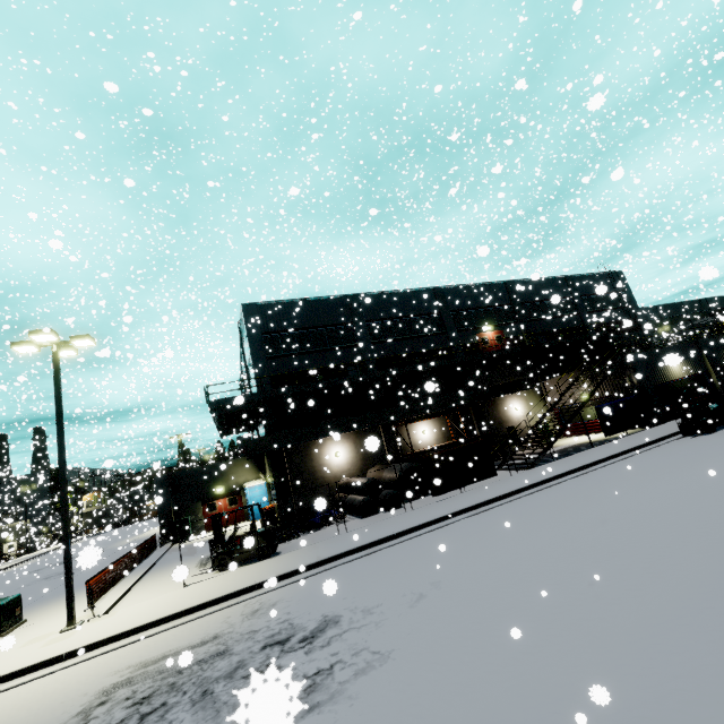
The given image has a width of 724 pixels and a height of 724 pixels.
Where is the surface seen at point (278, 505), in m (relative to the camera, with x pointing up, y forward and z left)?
(-8.96, 22.66, 5.20)

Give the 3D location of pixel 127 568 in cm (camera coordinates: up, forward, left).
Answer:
(-1053, 1847, 1198)

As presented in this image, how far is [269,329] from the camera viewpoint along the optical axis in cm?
2598

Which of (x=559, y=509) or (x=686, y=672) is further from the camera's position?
(x=559, y=509)

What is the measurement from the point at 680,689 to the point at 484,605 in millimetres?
3397

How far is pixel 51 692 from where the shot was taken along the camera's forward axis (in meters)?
8.19

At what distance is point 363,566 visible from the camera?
37.4 feet

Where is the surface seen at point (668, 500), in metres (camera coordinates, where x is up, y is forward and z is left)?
(-3.99, 10.43, -8.82)

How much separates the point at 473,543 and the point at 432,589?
2986 mm

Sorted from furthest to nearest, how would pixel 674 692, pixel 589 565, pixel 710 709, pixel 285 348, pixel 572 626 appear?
pixel 285 348
pixel 589 565
pixel 572 626
pixel 674 692
pixel 710 709

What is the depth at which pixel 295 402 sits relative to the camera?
2506cm

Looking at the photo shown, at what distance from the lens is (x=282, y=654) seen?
7.31 m

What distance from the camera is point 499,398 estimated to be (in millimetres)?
30484

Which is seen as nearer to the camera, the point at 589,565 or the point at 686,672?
the point at 686,672

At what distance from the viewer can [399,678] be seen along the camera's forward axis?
5672 mm

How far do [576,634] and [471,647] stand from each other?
165 cm

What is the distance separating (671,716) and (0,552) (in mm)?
72199

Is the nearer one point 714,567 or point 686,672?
point 686,672

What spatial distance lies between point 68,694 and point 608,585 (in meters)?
11.5

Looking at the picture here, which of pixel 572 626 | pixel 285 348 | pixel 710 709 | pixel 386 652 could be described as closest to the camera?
pixel 710 709

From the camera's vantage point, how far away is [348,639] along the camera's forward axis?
23.7ft

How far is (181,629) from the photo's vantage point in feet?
32.8

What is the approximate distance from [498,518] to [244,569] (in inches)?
375
